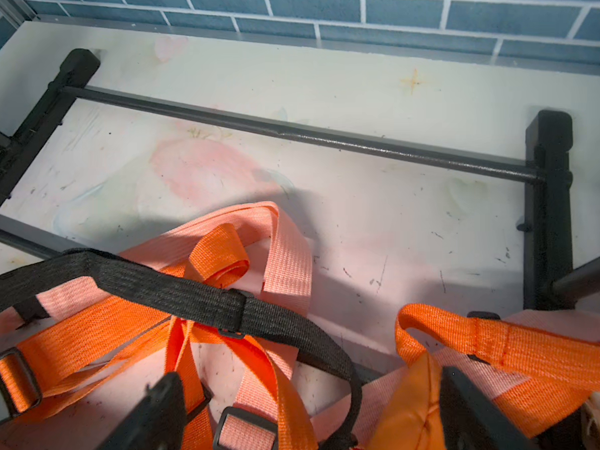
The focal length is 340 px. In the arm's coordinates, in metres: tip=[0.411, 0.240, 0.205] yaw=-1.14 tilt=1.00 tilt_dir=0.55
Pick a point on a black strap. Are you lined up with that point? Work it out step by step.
Black strap: at (225, 309)
Going straight down, the gripper lands at: (347, 394)
Offset right in the picture ≈ -0.081 m
Offset up in the picture ≈ 0.047 m
Picture right, in the arm's axes = (cos(yaw), sin(yaw)) = (cos(-1.14), sin(-1.14)) = (0.418, -0.909)
Picture up, in the arm's axes = (-sin(yaw), cos(yaw)) = (0.909, 0.418)
Move = offset right × picture right + offset up × picture up = -0.081 × (0.418, -0.909) + 0.047 × (0.909, 0.418) = (0.009, 0.093) m
Goal = tip + move = (0.411, 0.240) + (0.009, 0.093) = (0.420, 0.333) m
Distance to move = √(0.009² + 0.093²) = 0.093 m
Lined up (within 0.02 m)? 0.093 ≥ 0.02, so no
